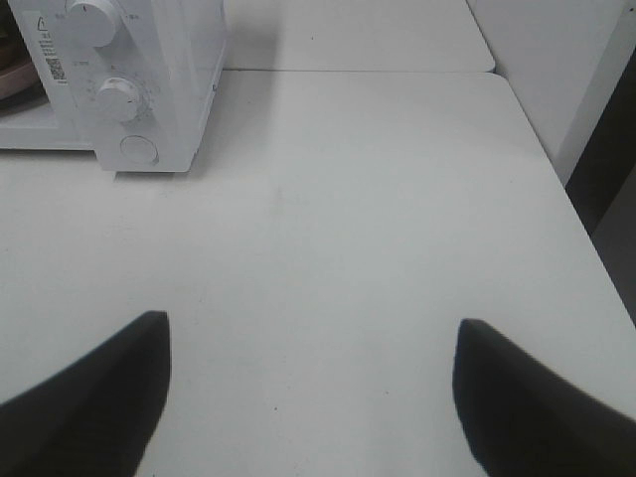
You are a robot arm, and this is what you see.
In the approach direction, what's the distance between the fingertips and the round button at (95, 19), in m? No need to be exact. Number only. 0.32
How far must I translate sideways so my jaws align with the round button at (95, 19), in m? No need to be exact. left 0.17
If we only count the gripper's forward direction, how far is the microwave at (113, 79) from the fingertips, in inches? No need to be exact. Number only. 14
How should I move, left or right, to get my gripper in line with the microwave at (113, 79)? left
